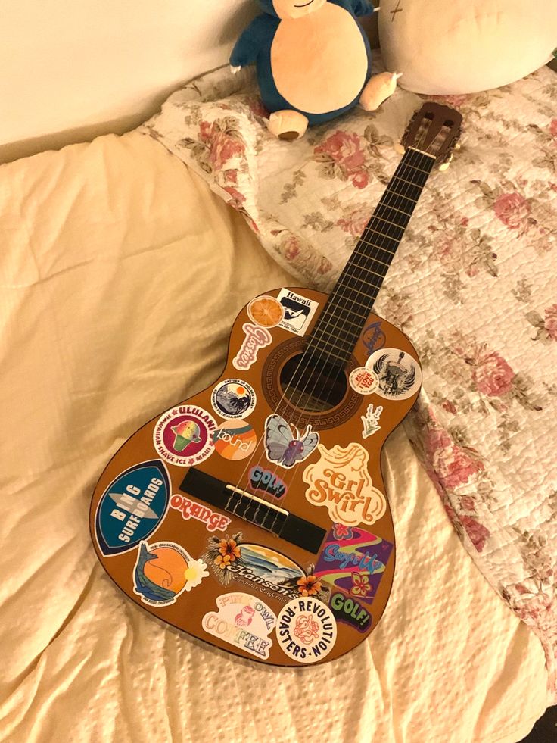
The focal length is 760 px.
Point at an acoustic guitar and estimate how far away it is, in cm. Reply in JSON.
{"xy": [279, 459], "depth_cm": 110.2}
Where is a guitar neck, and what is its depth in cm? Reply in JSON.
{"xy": [369, 263], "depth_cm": 124.6}
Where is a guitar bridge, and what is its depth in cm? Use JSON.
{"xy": [253, 510], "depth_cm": 106.0}
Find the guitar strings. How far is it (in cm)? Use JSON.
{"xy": [341, 295], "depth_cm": 122.4}
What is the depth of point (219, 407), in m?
1.127
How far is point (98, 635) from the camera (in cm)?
101.3
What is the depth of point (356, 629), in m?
1.029
